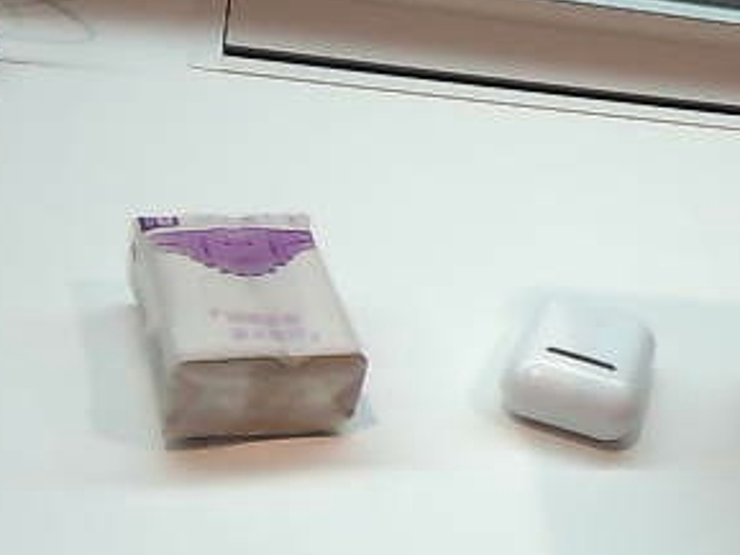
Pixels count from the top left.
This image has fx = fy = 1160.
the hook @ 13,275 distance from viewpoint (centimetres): not in this picture
